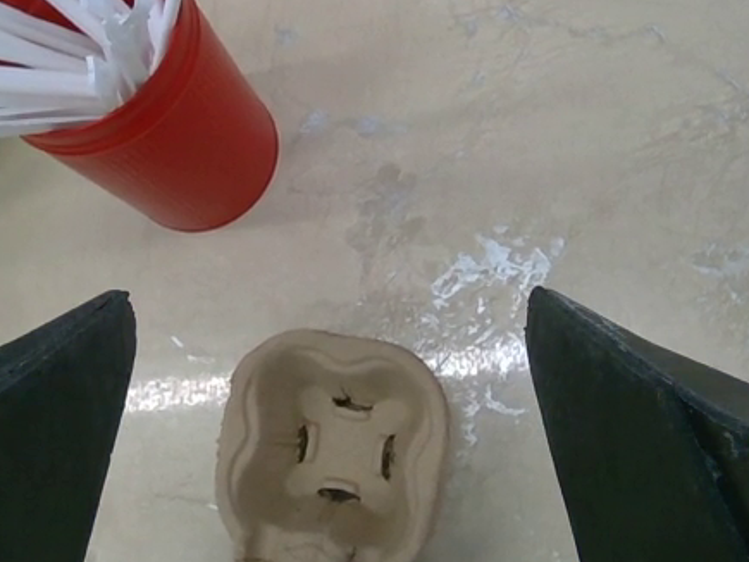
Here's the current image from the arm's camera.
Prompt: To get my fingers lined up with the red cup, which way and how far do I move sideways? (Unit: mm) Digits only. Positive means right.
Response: -72

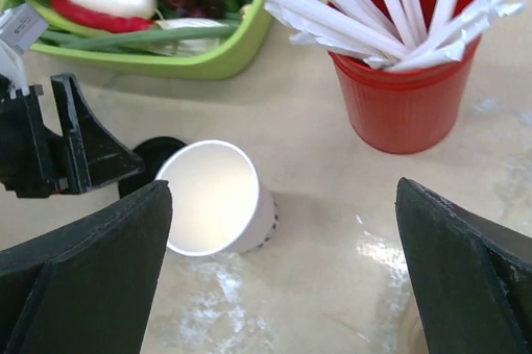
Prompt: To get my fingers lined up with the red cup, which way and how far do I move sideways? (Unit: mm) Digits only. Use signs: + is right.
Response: 87

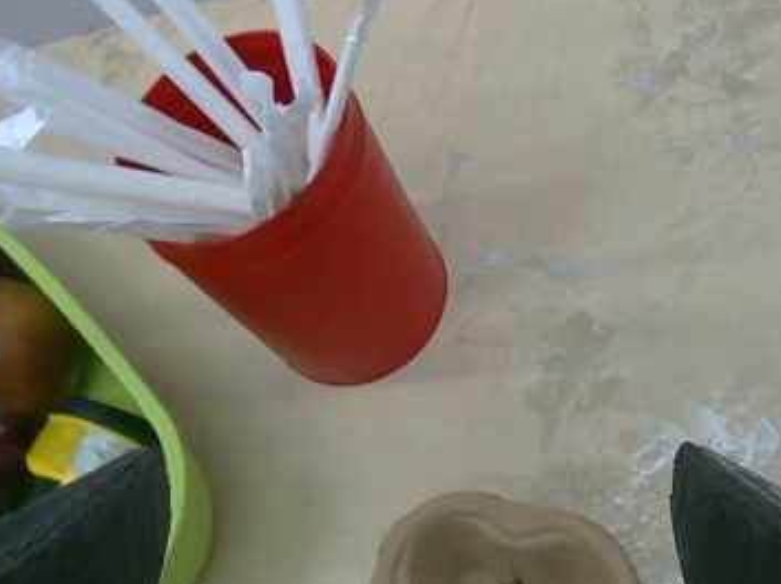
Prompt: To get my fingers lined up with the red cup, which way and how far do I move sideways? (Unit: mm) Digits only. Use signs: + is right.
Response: -37

